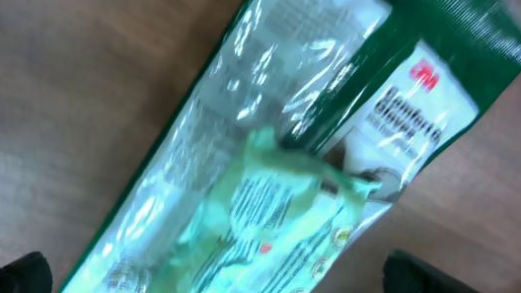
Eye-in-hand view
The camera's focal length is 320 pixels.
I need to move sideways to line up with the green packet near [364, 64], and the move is 66mm to the right.
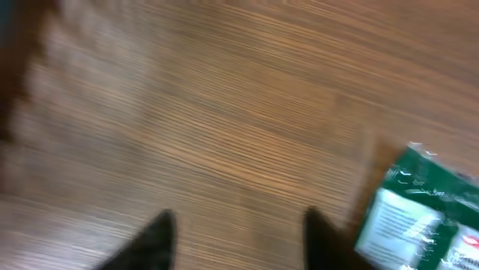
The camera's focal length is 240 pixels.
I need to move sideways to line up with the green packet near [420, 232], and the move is 161mm to the right.
